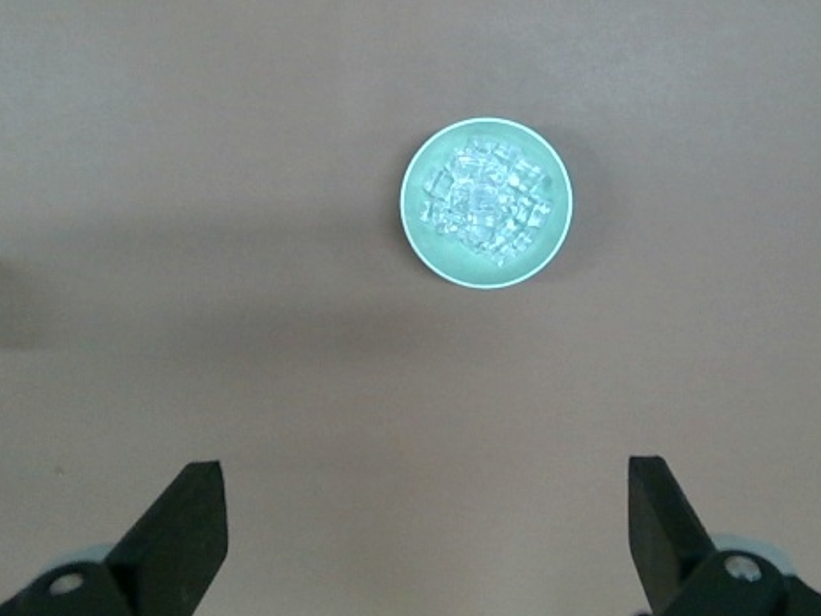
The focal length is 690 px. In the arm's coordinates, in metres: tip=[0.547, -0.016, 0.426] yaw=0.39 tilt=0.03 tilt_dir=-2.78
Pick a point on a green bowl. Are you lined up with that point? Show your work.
Green bowl: at (442, 253)
Spot straight below the gripper: (468, 237)
Offset right in the picture ≈ -0.021 m
Offset up in the picture ≈ -0.012 m
Picture right, in the arm's axes = (cos(yaw), sin(yaw)) = (cos(0.39), sin(0.39)) = (0.925, 0.380)
Picture up, in the arm's axes = (-sin(yaw), cos(yaw)) = (-0.380, 0.925)
Move = offset right × picture right + offset up × picture up = -0.021 × (0.925, 0.380) + (-0.012) × (-0.380, 0.925) = (-0.015, -0.019) m
New position = tip + move = (0.547, -0.016) + (-0.015, -0.019) = (0.532, -0.035) m
Length of the move = √((-0.015)² + (-0.019)²) = 0.024 m
Lined up (within 0.02 m)? 0.024 ≥ 0.02, so no
